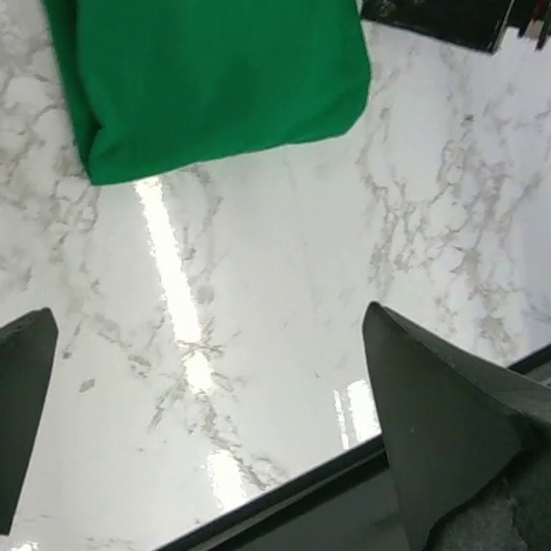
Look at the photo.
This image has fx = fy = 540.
Query: The green cloth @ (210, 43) — depth? Roughly is fine. Answer in a sentence.
Result: The green cloth sits 0.29m from the camera.
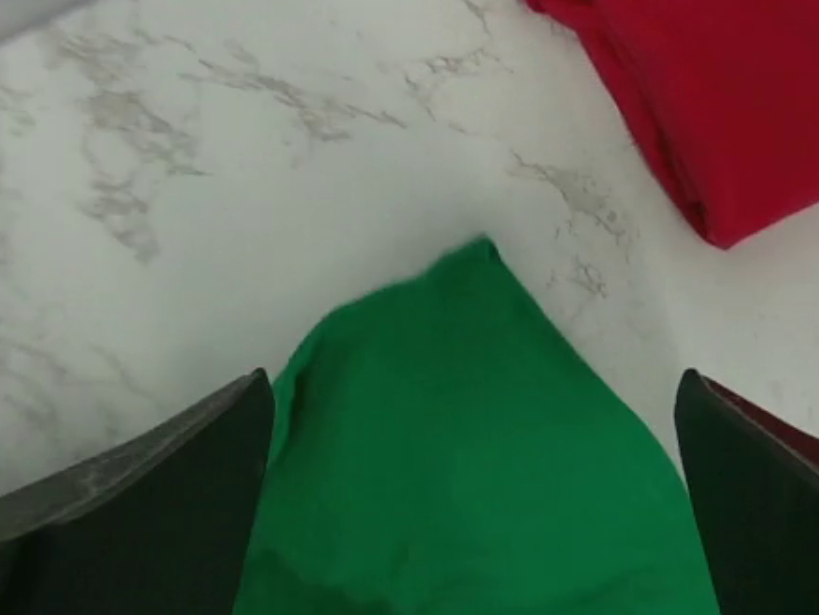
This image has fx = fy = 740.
Query: The cloth @ (780, 10) — depth? Roughly is fine. Answer in a sentence.
Result: The cloth @ (780, 10) sits 0.33m from the camera.
